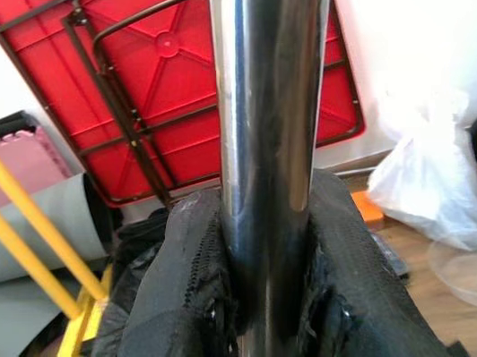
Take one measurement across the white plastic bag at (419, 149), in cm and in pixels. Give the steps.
Real size ≈ 34.5 cm
Edge pixels: (411, 99), (434, 238)
Apparent size = √((434 − 411)² + (238 − 99)²) = 141 px
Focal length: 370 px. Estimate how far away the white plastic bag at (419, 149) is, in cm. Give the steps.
Depth = focal length × real size / apparent size = 370 × 34.5 / 141 = 90.5 cm
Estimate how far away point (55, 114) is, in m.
1.09
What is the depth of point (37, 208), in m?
0.96
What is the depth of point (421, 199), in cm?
87.4
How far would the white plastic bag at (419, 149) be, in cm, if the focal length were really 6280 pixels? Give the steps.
Depth = focal length × real size / apparent size = 6280 × 34.5 / 141 = 1536.6 cm
